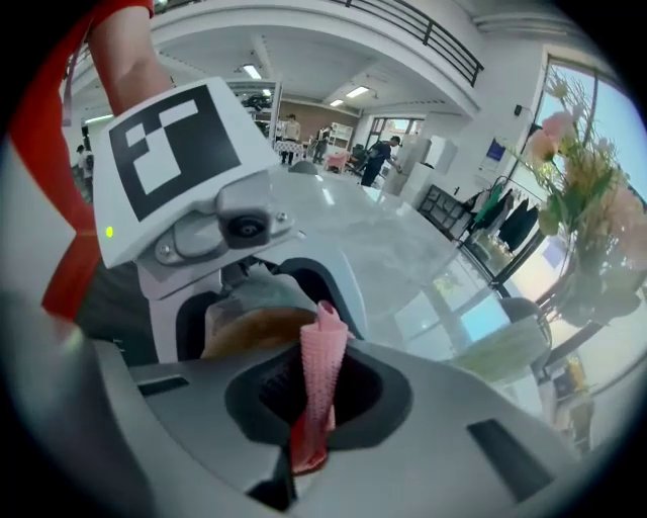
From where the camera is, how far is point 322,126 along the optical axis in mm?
5306

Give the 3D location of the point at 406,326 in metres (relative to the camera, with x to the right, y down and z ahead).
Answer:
(0.135, 0.112, 0.226)

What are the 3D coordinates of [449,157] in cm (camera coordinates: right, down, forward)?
(255.1, -213.4, 227.1)

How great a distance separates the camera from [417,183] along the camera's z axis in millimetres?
2855

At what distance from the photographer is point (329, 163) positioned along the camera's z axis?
16.289ft

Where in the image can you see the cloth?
(321,379)

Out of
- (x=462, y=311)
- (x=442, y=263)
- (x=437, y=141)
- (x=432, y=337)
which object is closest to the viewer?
(x=432, y=337)

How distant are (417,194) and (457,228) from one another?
110.6 centimetres

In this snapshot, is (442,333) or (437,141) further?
(437,141)

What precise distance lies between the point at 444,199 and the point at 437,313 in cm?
342.3

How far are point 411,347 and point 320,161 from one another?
6.503 m

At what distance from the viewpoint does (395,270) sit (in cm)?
31.4

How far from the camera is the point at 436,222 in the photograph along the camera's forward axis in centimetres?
274.8

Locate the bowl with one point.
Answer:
(253, 328)

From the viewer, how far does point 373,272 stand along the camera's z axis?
293mm

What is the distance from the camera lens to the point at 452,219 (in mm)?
2417

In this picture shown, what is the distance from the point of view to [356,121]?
526.1cm

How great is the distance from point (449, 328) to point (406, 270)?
15.3cm

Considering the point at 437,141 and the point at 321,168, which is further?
the point at 321,168
